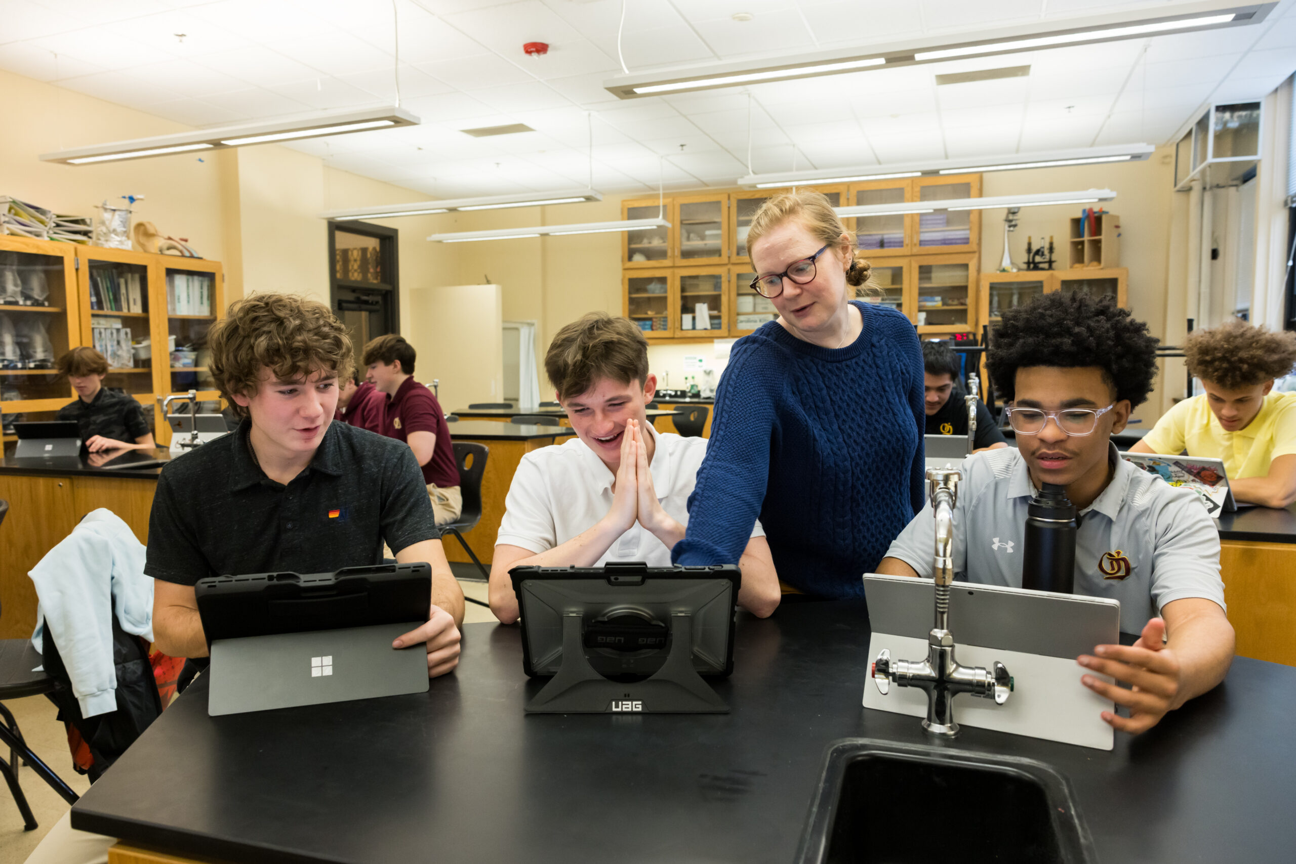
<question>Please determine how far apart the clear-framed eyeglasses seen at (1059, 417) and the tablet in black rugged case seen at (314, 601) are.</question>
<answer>Roughly 1.06 meters.</answer>
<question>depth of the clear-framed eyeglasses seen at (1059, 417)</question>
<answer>Roughly 1.47 meters.</answer>
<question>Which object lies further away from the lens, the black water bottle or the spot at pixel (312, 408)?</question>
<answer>The spot at pixel (312, 408).</answer>
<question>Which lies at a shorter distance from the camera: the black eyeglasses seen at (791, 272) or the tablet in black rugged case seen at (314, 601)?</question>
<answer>The tablet in black rugged case.</answer>
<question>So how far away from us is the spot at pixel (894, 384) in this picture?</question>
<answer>Roughly 1.70 meters.</answer>
